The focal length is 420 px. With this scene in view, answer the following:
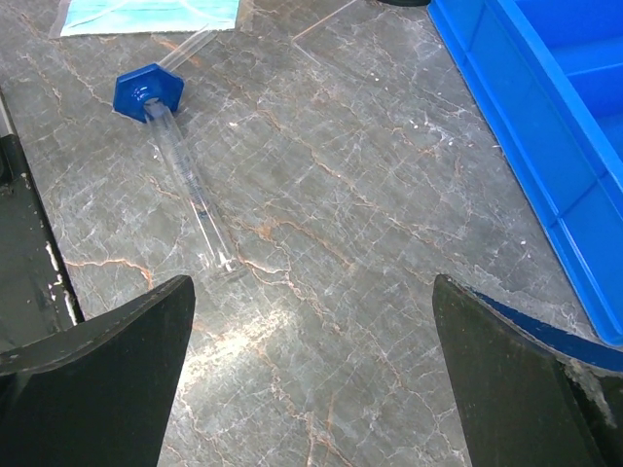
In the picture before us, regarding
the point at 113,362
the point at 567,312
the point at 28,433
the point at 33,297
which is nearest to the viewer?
the point at 28,433

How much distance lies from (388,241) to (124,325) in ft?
0.744

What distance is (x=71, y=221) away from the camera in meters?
0.320

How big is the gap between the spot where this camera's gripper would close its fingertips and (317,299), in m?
0.137

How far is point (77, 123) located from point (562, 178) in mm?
381

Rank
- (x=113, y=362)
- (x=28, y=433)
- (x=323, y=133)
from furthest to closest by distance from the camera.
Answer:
(x=323, y=133) → (x=113, y=362) → (x=28, y=433)

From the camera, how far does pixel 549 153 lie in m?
0.276

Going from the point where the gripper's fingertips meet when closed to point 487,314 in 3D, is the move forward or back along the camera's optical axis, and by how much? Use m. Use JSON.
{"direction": "back", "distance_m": 0.047}

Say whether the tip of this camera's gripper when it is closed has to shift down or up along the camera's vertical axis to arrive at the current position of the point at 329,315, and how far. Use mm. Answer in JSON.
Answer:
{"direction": "down", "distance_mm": 37}

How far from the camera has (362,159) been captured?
0.332 m

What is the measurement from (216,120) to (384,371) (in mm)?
241

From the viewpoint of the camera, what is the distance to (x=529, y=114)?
0.287m

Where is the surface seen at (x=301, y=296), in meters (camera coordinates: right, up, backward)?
(-0.007, -0.042, -0.285)

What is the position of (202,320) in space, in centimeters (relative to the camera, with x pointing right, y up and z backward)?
(-7.2, -5.8, -28.1)

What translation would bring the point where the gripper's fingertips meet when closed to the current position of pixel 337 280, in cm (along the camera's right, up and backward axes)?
(1.7, -1.5, -13.9)

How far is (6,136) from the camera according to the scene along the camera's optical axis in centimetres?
35.8

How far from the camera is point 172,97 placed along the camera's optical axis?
34.4cm

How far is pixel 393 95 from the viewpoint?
36.0cm

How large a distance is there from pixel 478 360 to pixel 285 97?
0.305 metres

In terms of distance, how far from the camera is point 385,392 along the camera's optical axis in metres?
0.255

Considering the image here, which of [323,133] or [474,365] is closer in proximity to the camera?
[474,365]

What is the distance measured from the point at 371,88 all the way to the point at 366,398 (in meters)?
0.253

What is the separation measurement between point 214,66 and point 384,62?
0.155 meters

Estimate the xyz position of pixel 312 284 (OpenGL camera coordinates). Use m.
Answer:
(0.001, -0.035, -0.288)

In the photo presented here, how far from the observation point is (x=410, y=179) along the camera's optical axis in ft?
1.057

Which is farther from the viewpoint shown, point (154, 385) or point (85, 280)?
point (85, 280)
